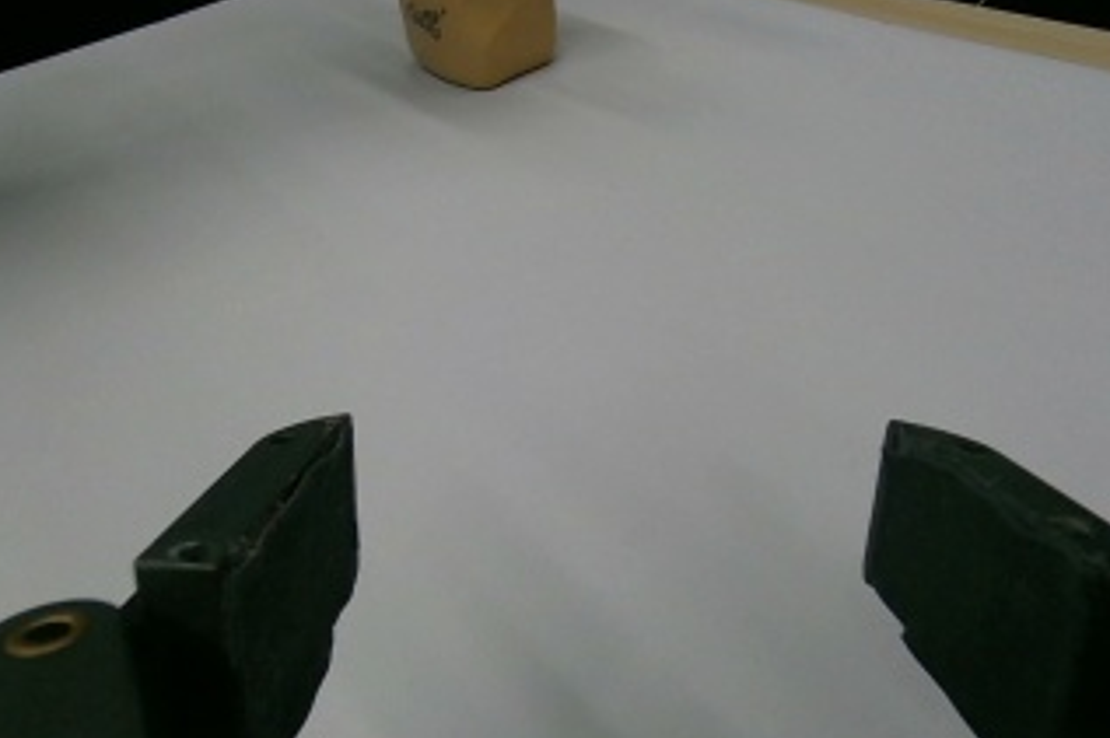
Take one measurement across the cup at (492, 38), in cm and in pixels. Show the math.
True size ~ 7.6 cm
Endpoints: (407, 38), (555, 38)
Apparent size = 555 - 407 = 148 px
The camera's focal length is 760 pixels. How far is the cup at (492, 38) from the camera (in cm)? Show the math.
Distance from the camera = focal length * true size / apparent size = 760 * 7.6 / 148 = 39.0 cm
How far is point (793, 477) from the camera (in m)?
0.20
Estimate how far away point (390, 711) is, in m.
0.17
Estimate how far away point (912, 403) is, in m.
0.21
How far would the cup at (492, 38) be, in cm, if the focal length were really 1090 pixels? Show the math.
Distance from the camera = focal length * true size / apparent size = 1090 * 7.6 / 148 = 56.0 cm
